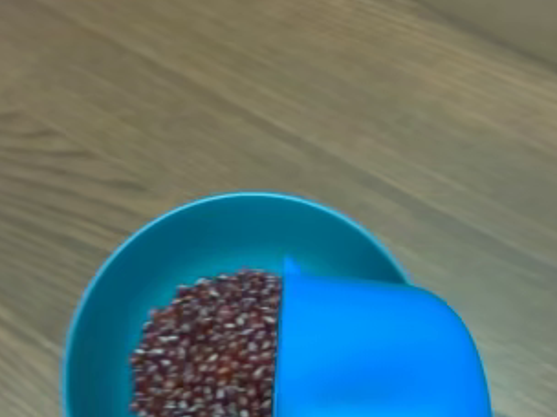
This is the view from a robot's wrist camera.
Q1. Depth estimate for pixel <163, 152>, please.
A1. 43 cm

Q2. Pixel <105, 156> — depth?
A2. 43 cm

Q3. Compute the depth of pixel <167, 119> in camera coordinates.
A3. 44 cm

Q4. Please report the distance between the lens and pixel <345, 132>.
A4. 44 cm

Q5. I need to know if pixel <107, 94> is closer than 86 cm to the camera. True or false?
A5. true

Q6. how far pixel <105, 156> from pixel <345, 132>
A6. 17 cm

